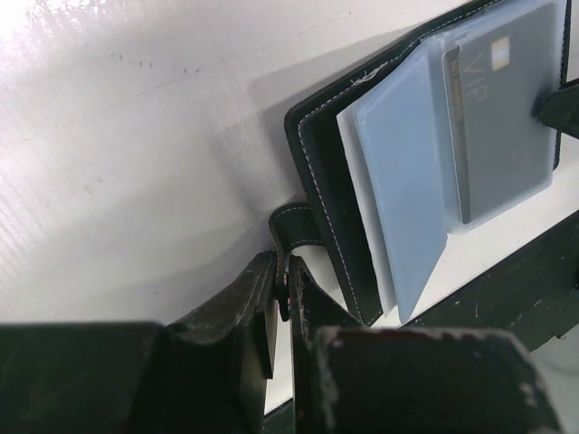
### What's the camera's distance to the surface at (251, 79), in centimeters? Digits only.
12.0

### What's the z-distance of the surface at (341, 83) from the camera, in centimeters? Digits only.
12.2

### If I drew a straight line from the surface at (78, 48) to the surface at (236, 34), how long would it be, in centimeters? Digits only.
4.6

